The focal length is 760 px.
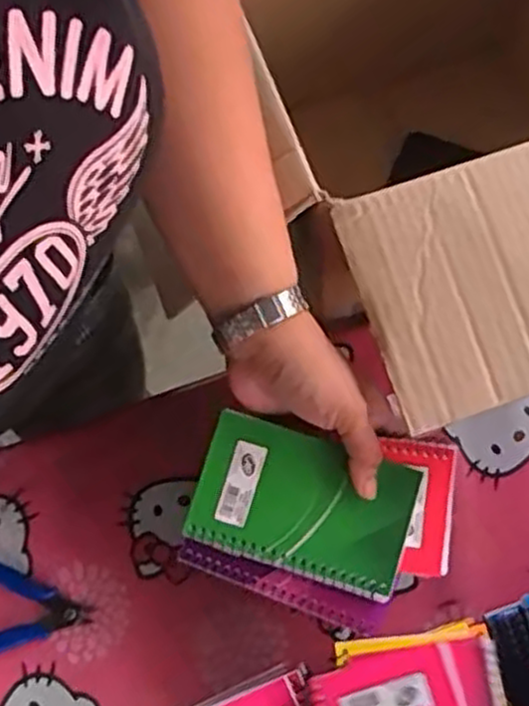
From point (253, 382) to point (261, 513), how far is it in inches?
3.17

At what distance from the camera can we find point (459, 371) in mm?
430

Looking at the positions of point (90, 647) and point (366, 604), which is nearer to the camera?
point (366, 604)

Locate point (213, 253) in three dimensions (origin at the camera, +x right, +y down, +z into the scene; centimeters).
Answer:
(-2.8, -5.4, 44.0)

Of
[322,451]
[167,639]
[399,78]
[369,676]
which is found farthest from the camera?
[399,78]

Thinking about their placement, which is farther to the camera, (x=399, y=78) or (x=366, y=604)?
(x=399, y=78)

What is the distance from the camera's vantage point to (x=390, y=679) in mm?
420

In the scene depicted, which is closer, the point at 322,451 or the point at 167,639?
the point at 322,451

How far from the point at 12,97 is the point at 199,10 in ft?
0.58

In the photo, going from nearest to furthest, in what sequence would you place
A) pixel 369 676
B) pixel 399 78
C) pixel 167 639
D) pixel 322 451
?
pixel 369 676 < pixel 322 451 < pixel 167 639 < pixel 399 78

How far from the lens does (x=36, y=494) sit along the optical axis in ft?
1.85

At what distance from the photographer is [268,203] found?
0.44 metres

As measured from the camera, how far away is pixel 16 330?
0.974 ft

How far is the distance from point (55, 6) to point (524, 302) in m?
0.29

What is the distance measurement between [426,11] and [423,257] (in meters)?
0.39

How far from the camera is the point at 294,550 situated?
0.45 metres

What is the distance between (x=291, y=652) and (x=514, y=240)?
306 mm

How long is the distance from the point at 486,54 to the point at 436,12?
6.0 cm

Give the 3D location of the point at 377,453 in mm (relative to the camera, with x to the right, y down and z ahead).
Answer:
(68, 61, 451)

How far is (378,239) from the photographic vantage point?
1.467 feet

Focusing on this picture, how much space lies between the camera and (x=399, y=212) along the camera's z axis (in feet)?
1.47

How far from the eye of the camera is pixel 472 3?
2.352ft

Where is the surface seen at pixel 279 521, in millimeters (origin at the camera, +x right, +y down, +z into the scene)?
(10, 103, 457)
